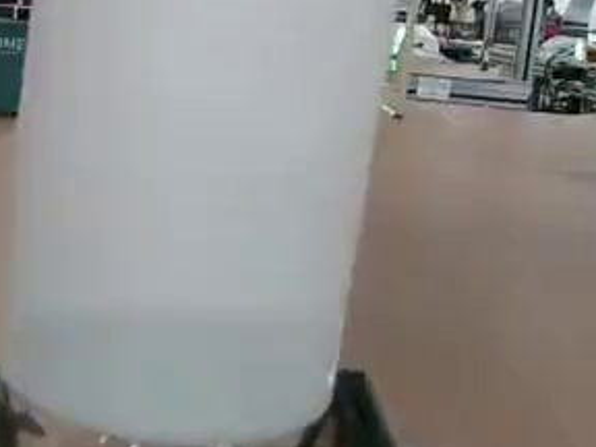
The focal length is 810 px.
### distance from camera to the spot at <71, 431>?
12.2 cm

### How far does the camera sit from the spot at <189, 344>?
11.8 cm

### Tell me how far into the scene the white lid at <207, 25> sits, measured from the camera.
10.8 cm

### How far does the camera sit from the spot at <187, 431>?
12.1 cm

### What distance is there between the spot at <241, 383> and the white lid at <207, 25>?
5.3 cm

